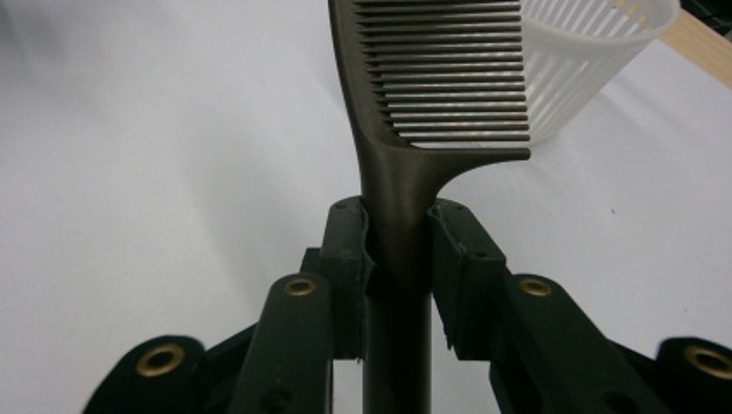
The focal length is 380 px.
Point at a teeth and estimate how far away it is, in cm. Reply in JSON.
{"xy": [442, 57], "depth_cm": 9.4}
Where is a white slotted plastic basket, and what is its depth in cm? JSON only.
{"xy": [570, 47], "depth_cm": 15.9}
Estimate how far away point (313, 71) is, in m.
0.263
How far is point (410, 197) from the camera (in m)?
0.092
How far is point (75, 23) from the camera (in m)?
0.268
